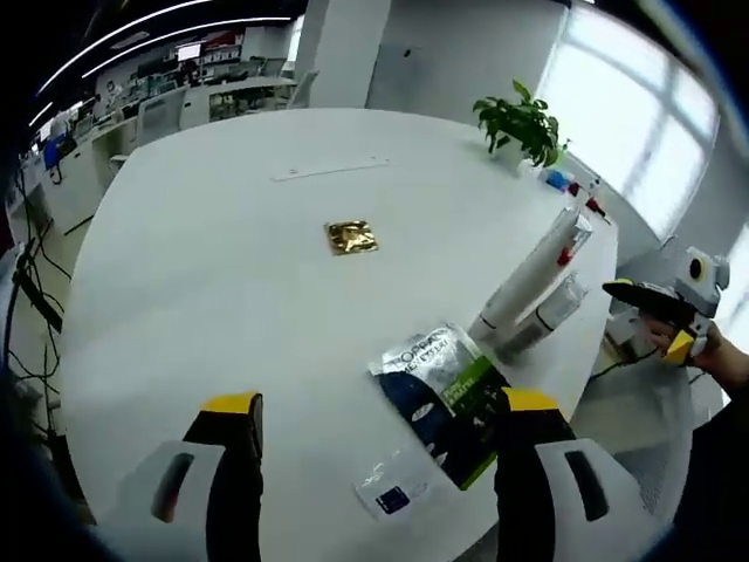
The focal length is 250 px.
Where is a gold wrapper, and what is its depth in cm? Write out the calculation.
Location: (349, 237)
Edge pixels: (329, 240), (372, 234)
Apparent size = sqrt((372 - 329)^2 + (240 - 234)^2) = 43 px
Real size: about 6.1 cm
Depth = focal length * real size / apparent size = 250 * 6.1 / 43 = 35.5 cm
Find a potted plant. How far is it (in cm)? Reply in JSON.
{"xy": [521, 131], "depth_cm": 66.3}
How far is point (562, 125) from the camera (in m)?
1.464
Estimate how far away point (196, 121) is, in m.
1.265
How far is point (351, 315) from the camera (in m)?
0.258
